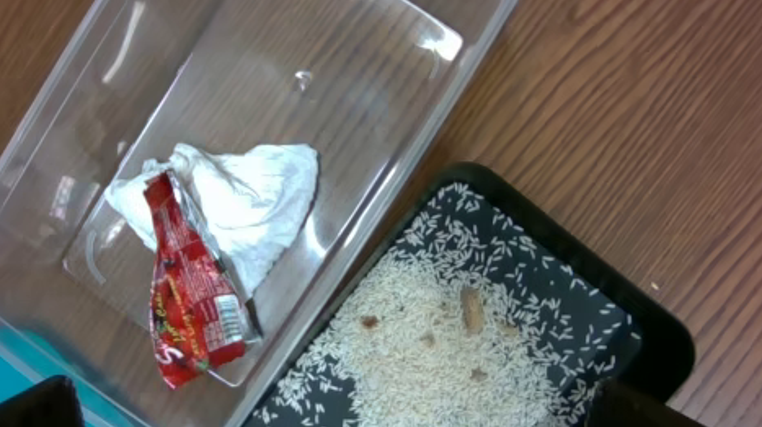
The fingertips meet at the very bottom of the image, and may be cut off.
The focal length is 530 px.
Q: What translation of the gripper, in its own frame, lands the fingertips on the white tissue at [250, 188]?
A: Go 0.055 m to the left, 0.058 m down and 0.251 m forward.
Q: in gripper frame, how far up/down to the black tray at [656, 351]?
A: The up/down move of the end effector in its own frame that lines it up with the black tray at [656, 351] is 0.144 m down.
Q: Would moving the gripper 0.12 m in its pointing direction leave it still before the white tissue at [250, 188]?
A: yes
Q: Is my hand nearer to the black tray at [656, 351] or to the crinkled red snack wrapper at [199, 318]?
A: The crinkled red snack wrapper is the closer one.
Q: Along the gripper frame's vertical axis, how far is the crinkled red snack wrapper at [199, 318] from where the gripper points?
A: It's 0.133 m down in the gripper's frame.
